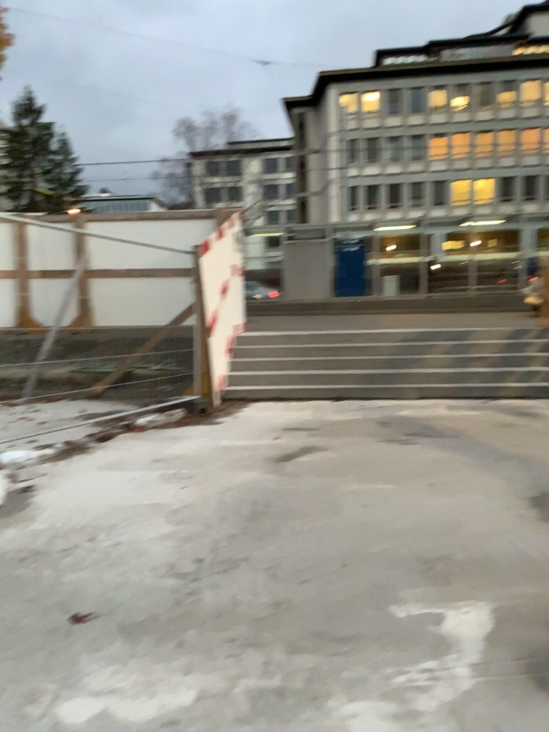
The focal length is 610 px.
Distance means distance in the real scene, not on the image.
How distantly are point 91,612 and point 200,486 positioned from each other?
1.65m

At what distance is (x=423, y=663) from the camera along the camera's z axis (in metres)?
2.34

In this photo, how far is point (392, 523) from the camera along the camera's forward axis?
11.9 ft

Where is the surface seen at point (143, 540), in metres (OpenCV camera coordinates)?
(-0.75, 1.05, 3.51)

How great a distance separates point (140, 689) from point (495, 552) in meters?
1.95

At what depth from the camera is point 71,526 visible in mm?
3752

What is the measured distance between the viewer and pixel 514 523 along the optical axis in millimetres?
3578

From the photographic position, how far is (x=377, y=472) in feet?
14.9

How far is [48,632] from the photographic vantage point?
8.62ft

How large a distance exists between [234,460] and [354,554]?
188cm

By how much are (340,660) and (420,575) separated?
31.7 inches

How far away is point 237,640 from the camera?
2.52 metres

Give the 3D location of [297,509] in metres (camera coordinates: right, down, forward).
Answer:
(0.15, 0.97, 3.91)

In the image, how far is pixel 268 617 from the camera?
269 cm

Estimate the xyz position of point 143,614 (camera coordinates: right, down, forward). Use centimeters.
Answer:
(-59, 116, 274)

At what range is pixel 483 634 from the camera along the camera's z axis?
250cm
